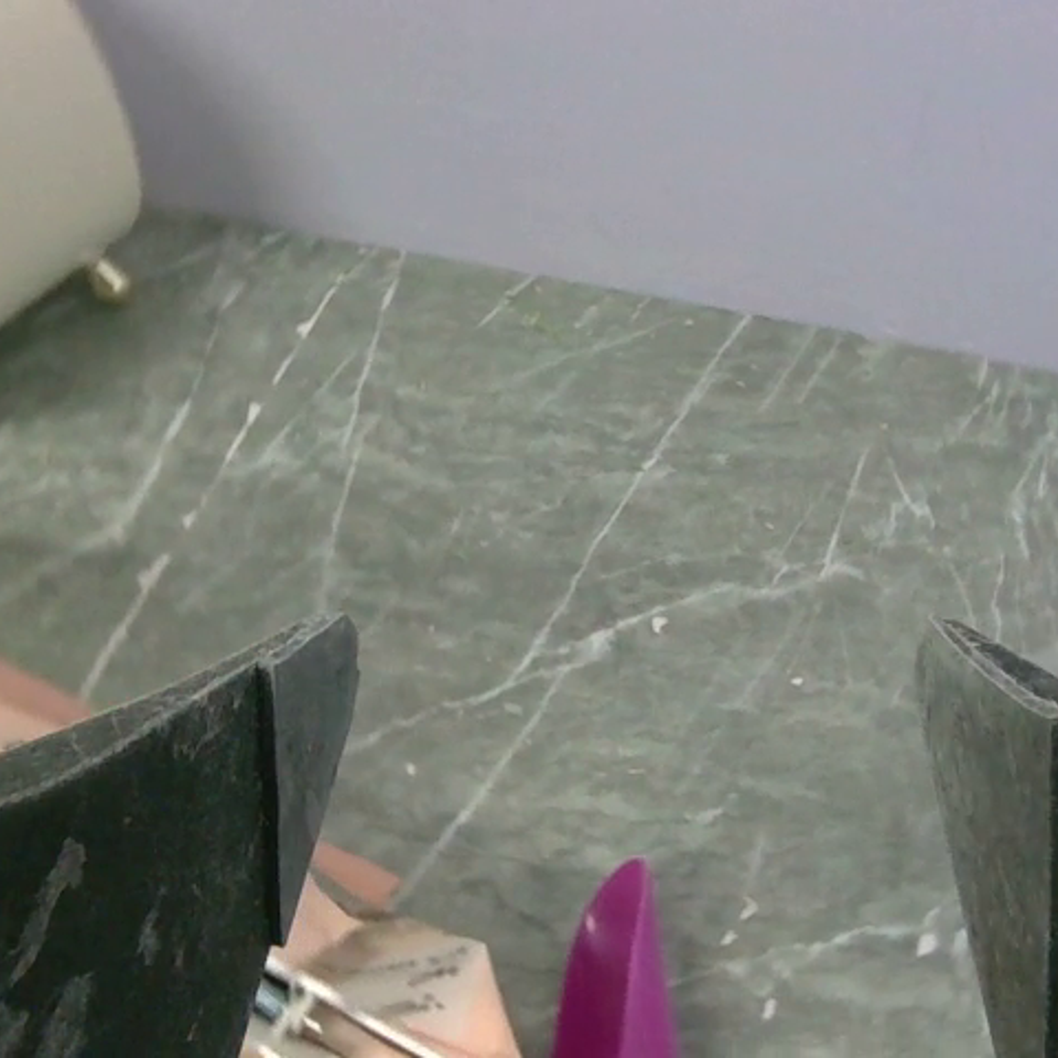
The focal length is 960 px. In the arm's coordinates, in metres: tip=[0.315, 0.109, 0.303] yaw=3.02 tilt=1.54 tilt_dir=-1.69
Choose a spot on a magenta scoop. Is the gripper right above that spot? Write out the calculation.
Magenta scoop: pixel (611, 1008)
Where the gripper would land: (592, 1012)
Gap right in the image ≈ 0.006 m
Gap up in the image ≈ -0.001 m
Image right, in the arm's axes = (cos(yaw), sin(yaw)) = (cos(3.02), sin(3.02)) = (-0.993, 0.121)
Image up, in the arm's axes = (-sin(yaw), cos(yaw)) = (-0.121, -0.993)
Move = gap right · image right + gap up · image up = 0.006 · (-0.993, 0.121) + (-0.001) · (-0.121, -0.993) = (-0.006, 0.002) m
New position = tip + move = (0.315, 0.109) + (-0.006, 0.002) = (0.309, 0.111) m
Distance to move = √((-0.006)² + 0.002²) = 0.006 m
Lined up (within 0.02 m)? 0.006 < 0.02, so yes
